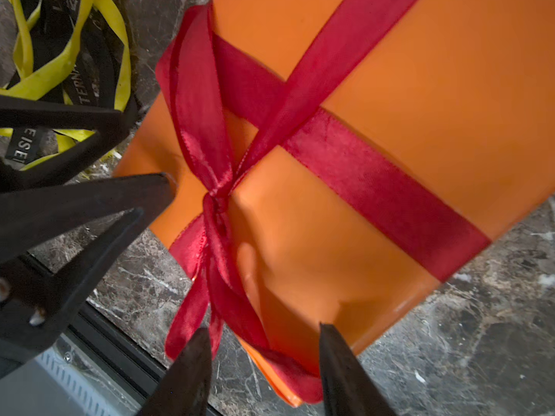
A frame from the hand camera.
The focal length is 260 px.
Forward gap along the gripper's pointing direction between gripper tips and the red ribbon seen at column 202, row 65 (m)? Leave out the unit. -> 0.052
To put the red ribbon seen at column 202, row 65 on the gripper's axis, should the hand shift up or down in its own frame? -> up
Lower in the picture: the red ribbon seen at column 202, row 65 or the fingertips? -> the fingertips
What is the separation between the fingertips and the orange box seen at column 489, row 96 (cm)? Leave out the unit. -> 10.5
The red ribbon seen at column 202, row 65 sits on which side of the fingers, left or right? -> left
